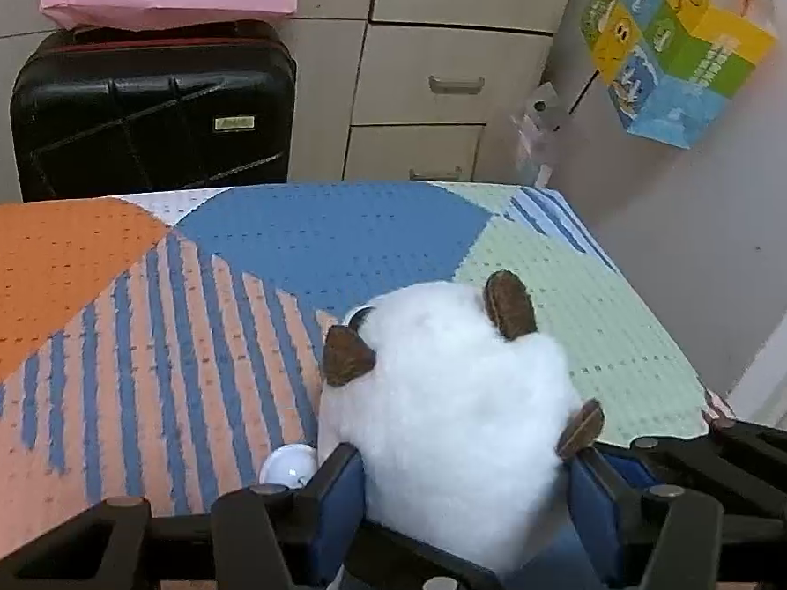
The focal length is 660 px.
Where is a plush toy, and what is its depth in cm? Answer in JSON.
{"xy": [455, 416], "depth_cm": 15.0}
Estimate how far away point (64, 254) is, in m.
0.243
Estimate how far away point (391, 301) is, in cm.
17.0
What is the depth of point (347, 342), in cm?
16.3
